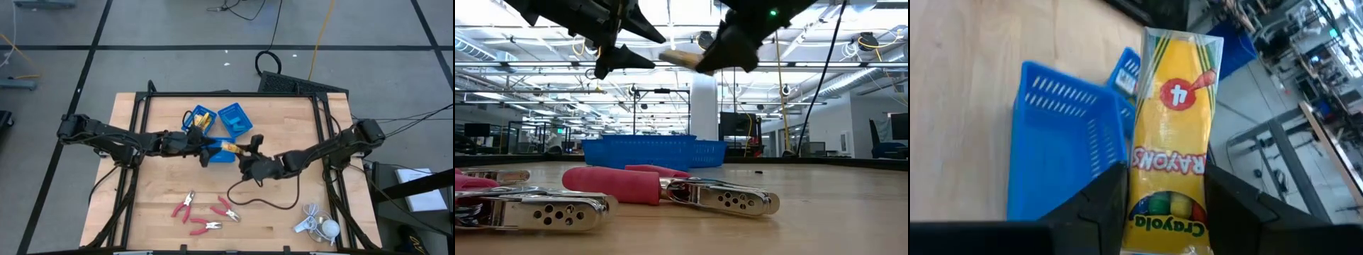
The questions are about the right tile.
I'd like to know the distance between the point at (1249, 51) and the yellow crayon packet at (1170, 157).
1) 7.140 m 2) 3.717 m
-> 2
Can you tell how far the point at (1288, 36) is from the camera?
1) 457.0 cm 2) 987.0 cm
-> 1
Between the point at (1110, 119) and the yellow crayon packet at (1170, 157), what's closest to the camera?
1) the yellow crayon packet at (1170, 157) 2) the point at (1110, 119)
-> 1
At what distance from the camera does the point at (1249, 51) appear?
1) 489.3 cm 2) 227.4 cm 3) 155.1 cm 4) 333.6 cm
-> 4
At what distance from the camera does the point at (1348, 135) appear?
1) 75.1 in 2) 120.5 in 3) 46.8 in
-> 2
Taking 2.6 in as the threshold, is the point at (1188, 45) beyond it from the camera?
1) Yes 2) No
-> 1
